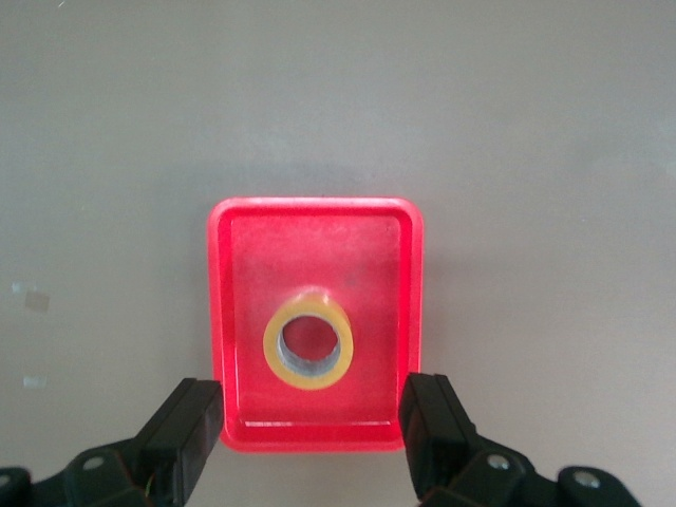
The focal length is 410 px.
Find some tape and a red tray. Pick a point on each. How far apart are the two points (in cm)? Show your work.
Tape: pixel (303, 374), depth ≈ 51.3 cm
Red tray: pixel (345, 252), depth ≈ 53.3 cm
Gap in the image plane ≈ 16.2 cm
Depth gap = 53.3 - 51.3 = 2.0 cm
Straight-line distance = √(gap in the image plane² + depth gap²) = √(16.2² + 2.0²) = 16.3 cm
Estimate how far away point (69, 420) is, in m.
0.56
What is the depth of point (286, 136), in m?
0.51
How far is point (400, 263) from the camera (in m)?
0.53
